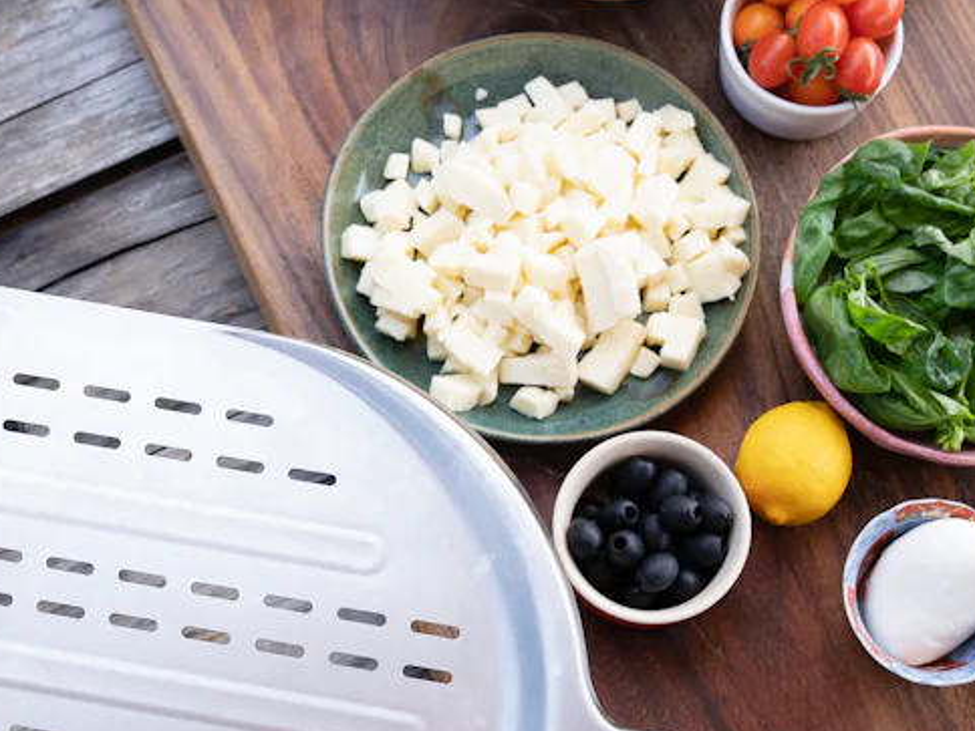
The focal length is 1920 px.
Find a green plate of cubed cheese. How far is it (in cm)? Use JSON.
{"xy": [542, 236], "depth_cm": 92.0}
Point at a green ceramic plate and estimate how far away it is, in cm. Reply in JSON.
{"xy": [502, 81], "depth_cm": 97.6}
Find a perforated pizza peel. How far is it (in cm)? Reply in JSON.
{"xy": [172, 701], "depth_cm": 66.9}
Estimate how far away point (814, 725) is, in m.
0.91
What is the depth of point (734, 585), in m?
0.92
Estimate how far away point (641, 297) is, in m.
0.93
